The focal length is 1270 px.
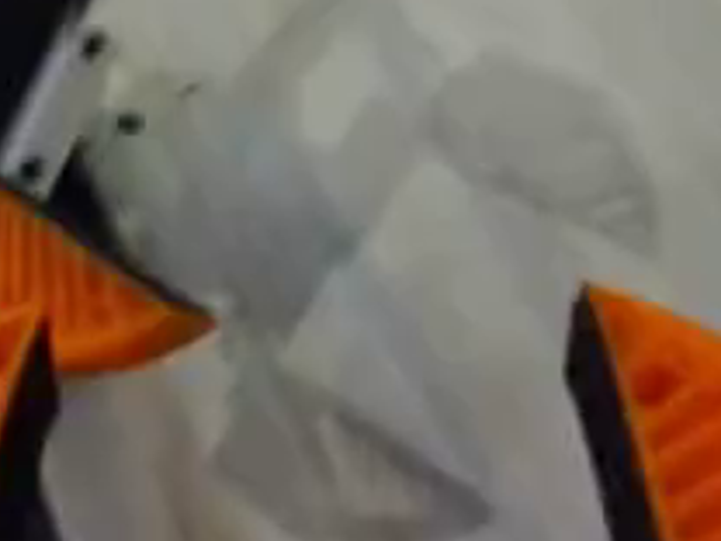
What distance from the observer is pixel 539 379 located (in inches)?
16.10

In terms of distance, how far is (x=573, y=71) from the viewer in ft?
1.46

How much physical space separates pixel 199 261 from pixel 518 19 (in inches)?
5.92

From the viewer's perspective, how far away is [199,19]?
539 millimetres

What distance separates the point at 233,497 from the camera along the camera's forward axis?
445 mm

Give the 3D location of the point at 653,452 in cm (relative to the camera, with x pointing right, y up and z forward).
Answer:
(3.0, -1.9, 13.2)

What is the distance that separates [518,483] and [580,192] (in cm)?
10.0

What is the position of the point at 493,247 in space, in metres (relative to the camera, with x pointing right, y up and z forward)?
(0.044, 0.008, 0.434)

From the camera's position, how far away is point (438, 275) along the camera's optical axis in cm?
44.0

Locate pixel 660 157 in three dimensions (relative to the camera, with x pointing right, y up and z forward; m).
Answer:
(0.096, 0.037, 0.419)

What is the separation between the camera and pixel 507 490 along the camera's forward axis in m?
0.40

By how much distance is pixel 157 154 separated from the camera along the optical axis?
1.712 feet

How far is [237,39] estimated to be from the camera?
0.53 metres

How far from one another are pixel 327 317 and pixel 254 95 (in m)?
0.11

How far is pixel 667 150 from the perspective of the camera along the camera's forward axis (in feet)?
1.37

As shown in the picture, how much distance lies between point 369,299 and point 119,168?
0.466ft
